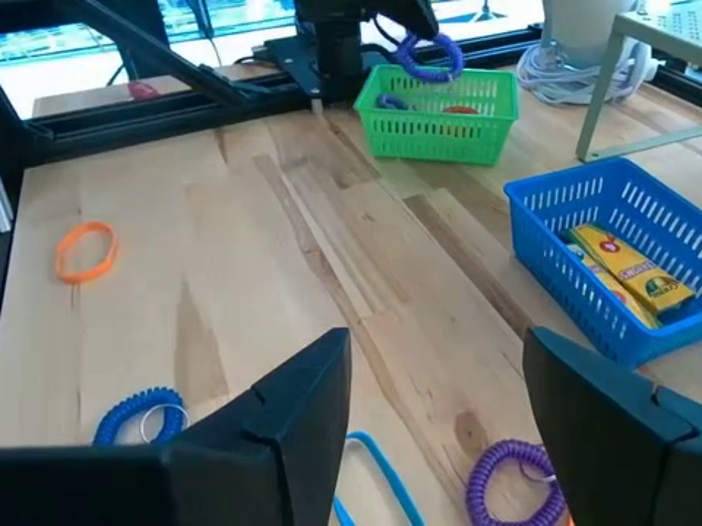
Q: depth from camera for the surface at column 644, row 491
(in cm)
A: 6.0 cm.
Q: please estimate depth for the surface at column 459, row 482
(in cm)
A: 24.2 cm.
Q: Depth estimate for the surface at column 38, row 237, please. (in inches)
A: 16.7 in.
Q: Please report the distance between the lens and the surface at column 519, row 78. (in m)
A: 0.593 m.
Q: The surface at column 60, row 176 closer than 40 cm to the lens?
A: No.
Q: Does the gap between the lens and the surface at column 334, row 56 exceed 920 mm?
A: No.
